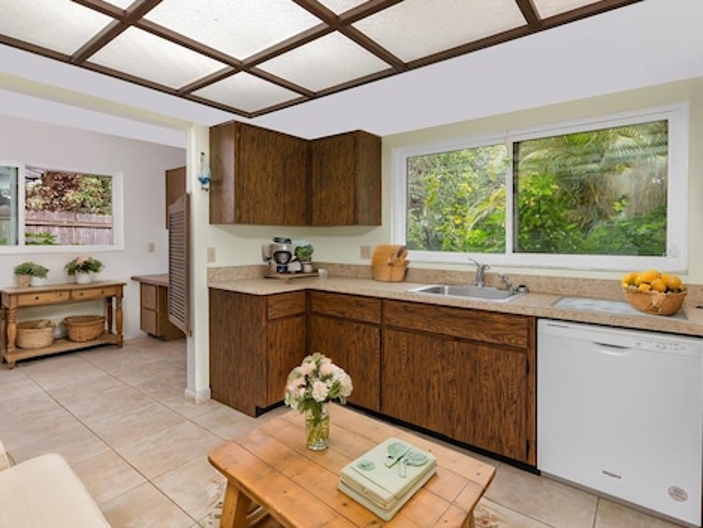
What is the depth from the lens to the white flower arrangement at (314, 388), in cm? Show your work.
Edges: (285, 385), (352, 385)
True size across the line of sight ~ 26.9 cm
Size in pixels = 352 - 285 = 67 px
Focal length ~ 390 px
Distance = focal length * true size / size in pixels = 390 * 26.9 / 67 = 156.6 cm
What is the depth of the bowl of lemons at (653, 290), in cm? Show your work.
Edges: (620, 282), (686, 295)
True size across the line of sight ~ 33.3 cm
Size in pixels = sqrt((686 - 620)**2 + (295 - 282)**2) = 67 px
Distance = focal length * true size / size in pixels = 390 * 33.3 / 67 = 193.8 cm
